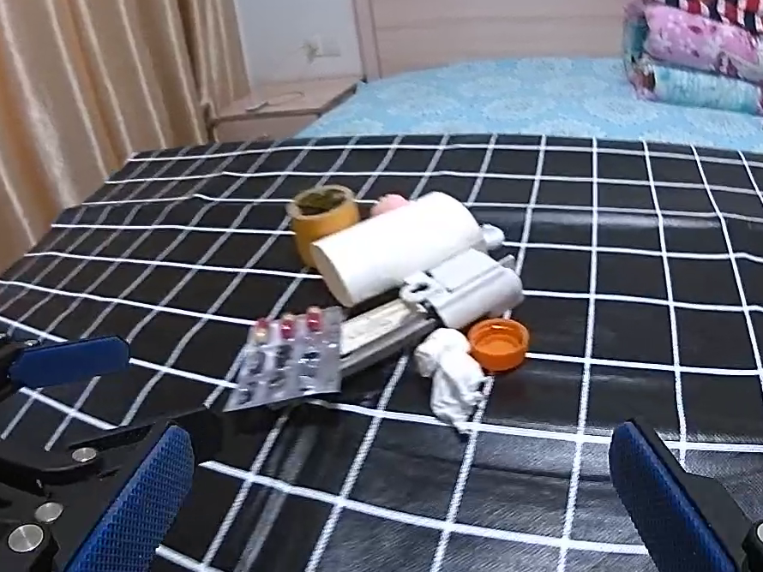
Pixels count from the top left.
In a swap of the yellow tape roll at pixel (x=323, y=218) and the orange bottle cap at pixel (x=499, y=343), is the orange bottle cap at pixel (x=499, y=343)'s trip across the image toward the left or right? Left.
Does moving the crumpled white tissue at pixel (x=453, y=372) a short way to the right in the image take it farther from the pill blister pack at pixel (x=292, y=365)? Yes.
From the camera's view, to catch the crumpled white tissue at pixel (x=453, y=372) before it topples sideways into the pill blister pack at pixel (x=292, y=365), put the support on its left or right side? Left.
